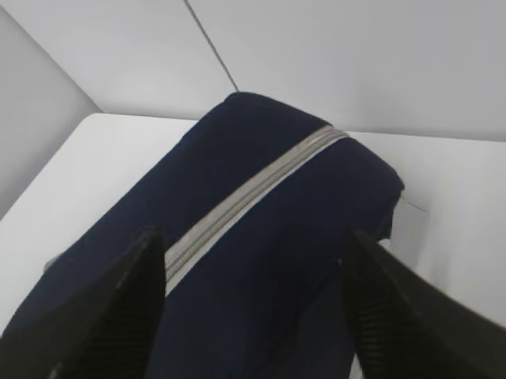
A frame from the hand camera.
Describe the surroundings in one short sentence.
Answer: The surroundings are plain, pale grey-white surfaces that meet at a corner.
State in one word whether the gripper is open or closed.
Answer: Open
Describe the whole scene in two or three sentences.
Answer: A dark navy item with a light grey stripe running along it lies against pale, plain surfaces. Two blurry dark gripper fingers reach in from the bottom of the view, one on each side.
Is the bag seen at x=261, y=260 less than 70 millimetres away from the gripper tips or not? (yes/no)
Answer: Yes.
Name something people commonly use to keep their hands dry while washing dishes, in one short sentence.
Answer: People commonly wear rubber gloves to keep their hands dry while washing dishes.
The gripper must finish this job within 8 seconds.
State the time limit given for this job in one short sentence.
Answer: The time limit for this job is 8 seconds.
